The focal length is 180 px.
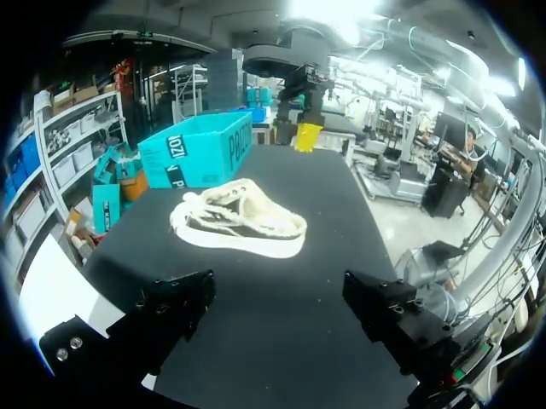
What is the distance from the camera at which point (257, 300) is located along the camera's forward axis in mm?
241

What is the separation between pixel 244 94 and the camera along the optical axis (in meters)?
1.59

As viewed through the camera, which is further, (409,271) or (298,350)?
(409,271)

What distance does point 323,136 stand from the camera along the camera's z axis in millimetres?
1282

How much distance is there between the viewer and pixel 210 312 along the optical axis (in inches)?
8.61

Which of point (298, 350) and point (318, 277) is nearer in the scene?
point (298, 350)

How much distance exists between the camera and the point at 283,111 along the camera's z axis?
0.27 m

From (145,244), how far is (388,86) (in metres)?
1.80

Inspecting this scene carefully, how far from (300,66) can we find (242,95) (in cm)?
176.0

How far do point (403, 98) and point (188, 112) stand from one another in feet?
12.95

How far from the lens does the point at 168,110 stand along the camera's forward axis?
310.3 cm

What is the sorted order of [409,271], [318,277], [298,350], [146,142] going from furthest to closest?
[409,271], [146,142], [318,277], [298,350]

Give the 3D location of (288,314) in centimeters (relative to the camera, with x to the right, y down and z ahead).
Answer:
(1.5, 14.8, 22.3)

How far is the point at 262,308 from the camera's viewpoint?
0.23m

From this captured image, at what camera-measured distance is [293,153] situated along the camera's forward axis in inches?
27.49

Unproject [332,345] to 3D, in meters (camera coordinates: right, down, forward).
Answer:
(0.072, 0.181, 0.183)

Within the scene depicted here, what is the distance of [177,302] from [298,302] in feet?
0.71

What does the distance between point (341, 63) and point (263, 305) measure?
62.62 inches

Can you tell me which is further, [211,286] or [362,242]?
[362,242]

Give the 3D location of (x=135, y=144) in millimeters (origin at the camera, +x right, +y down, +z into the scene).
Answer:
(-1928, -887, 1745)

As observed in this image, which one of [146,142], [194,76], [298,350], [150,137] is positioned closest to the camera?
[298,350]

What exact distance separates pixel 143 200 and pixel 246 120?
46.8 cm

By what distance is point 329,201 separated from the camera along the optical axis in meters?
0.44
